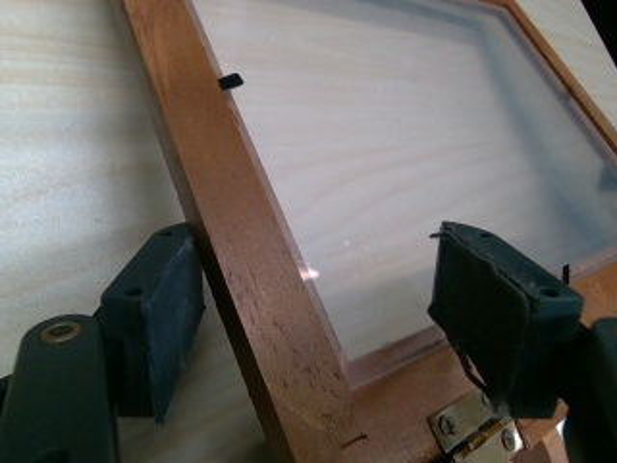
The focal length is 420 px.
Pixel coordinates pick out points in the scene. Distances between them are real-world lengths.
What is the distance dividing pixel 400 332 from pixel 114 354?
0.114 metres

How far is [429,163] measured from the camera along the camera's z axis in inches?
7.99

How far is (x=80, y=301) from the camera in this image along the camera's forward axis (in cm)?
10.0

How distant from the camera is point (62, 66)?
0.117 metres

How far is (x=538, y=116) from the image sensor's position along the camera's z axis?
294mm

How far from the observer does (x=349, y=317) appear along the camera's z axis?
0.145 meters

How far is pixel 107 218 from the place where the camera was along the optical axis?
110 millimetres

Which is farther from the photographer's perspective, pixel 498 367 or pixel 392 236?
pixel 392 236

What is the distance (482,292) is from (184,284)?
55 mm

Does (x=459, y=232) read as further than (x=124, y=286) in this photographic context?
Yes

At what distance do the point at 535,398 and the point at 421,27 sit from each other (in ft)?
0.750

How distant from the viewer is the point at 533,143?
27.3cm

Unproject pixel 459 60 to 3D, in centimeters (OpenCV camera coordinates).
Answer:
(9.1, -10.4, 25.8)

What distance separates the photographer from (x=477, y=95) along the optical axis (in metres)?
0.255

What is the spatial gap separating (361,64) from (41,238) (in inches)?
6.21

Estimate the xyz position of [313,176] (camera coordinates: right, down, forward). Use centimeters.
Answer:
(0.2, -2.1, 15.8)

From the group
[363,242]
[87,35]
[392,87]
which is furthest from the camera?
[392,87]

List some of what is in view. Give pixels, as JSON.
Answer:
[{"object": "glass", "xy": [417, 126]}]
